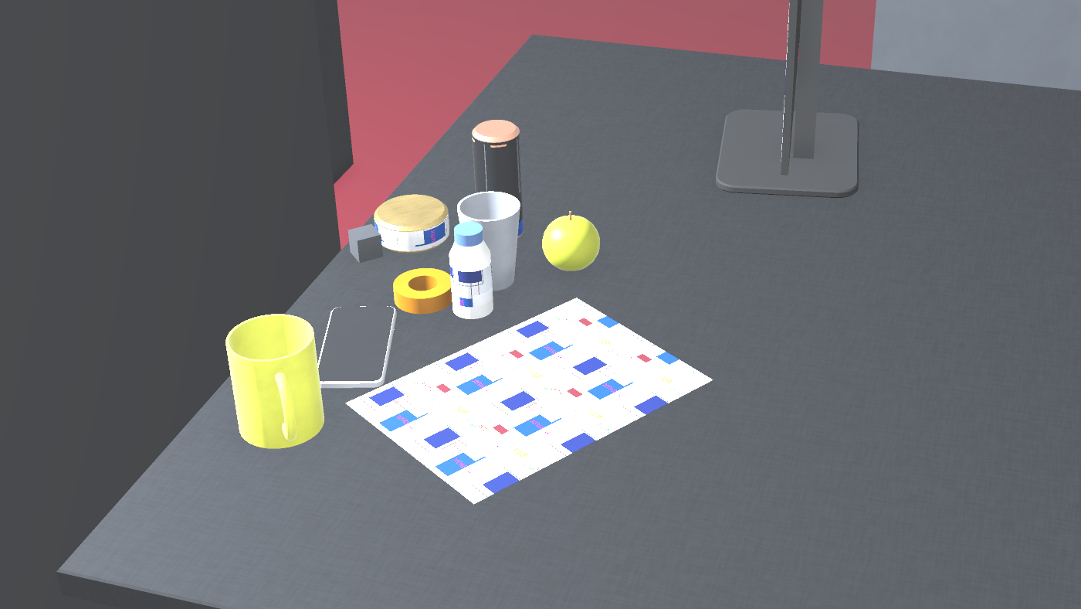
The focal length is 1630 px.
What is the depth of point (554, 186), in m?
1.981
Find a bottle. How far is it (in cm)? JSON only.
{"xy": [470, 272], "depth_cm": 169.8}
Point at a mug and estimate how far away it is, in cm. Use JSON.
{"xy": [278, 385], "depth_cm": 148.5}
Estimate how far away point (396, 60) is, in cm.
412.8
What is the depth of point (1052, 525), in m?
1.412
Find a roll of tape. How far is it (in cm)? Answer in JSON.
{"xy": [422, 290], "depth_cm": 174.3}
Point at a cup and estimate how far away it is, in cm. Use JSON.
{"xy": [495, 230], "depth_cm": 172.7}
